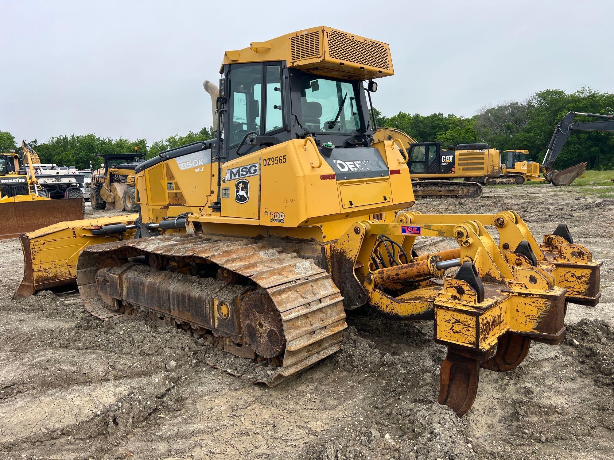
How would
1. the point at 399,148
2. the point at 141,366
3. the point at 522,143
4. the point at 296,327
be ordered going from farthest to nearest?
the point at 522,143 → the point at 399,148 → the point at 141,366 → the point at 296,327

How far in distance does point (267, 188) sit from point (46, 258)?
4.42 meters

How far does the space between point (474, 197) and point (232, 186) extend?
16.9 meters

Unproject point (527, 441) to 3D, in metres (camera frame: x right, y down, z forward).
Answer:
(1.46, 1.40, 3.00)

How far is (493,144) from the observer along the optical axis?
48.2 meters

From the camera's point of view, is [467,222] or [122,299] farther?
[122,299]

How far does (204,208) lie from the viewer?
214 inches

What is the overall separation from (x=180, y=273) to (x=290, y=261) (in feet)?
5.51

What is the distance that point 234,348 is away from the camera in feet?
14.5

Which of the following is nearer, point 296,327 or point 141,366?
point 296,327

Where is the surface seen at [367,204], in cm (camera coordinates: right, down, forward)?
(62, -26, 461)

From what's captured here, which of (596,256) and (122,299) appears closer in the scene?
(122,299)

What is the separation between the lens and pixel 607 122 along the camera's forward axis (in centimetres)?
2108

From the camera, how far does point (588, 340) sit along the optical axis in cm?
441

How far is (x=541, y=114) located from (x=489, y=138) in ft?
19.2

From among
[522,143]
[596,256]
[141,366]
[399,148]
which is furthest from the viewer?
[522,143]

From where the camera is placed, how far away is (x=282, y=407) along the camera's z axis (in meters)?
3.59

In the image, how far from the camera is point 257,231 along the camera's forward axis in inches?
190

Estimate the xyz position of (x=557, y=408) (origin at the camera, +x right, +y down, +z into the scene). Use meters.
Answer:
(1.86, 1.33, 3.37)

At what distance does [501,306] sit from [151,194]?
5131 millimetres

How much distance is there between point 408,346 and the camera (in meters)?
4.54

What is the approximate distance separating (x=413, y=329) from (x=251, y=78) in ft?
10.5

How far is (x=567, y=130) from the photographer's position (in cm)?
2517
